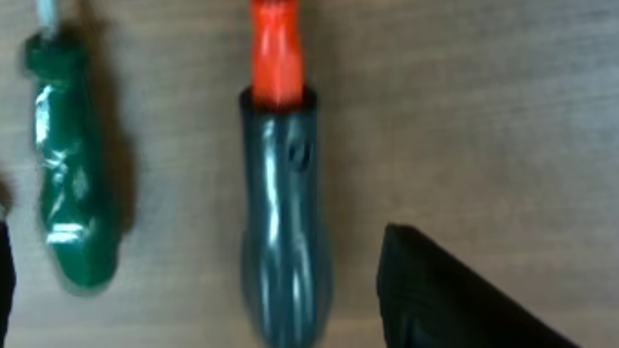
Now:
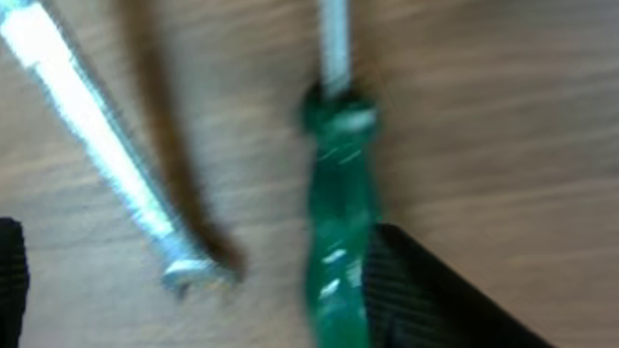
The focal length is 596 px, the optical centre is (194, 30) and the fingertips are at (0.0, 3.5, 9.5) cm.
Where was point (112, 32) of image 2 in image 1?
out of view
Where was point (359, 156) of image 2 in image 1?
[70, 92]
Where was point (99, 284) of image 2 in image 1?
out of view
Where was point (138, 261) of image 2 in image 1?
out of view
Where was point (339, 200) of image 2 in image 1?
[57, 130]
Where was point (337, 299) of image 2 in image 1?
[61, 217]
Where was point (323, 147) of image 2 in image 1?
[42, 83]
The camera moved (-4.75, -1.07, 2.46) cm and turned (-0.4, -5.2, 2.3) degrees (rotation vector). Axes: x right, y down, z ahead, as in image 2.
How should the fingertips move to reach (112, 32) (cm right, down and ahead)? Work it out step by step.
Same point in image 1: out of view, so can't triangulate
Depth ≈ 12.9 cm
Right of the camera = (x - centre x) × depth / focal length = (112 - 194) × 12.9 / 596 = -1.8 cm
Down from the camera = (y - centre y) × depth / focal length = (32 - 30) × 12.9 / 596 = 0.0 cm
Offset = (right, down, depth) - fingertips = (-1.8, 0.0, 12.9) - (0.0, 3.5, 9.5) = (-1.8, -3.5, 3.4) cm
Between the fingers? no
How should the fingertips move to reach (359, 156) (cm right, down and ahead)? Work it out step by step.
Same point in image 1: (70, 92)
Lens distortion: small
Corrected for the turn = (70, 92) rotated by (0.4, 5.2, -2.3) degrees = (128, 91)
Shift in x = 128 - 359 = -231 px
Pixels from centre = 128 - 194 = -66 px
Depth = (focal length × move right - pixels from centre × move ahead) / shift = (596 × (-4.75) - (-66) × 2.46) / (-231) = (-2831 - (-162.36)) / (-231) = -2668.64 / (-231) = 11.6 cm
Right of the camera = (x - centre x) × depth / focal length = (359 - 194) × 11.6 / 596 = 3.2 cm
Down from the camera = (y - centre y) × depth / focal length = (156 - 30) × 11.6 / 596 = 2.5 cm
Offset = (right, down, depth) - fingertips = (3.2, 2.5, 11.6) - (0.0, 3.5, 9.5) = (3.2, -1.0, 2.1) cm
Between the fingers? no
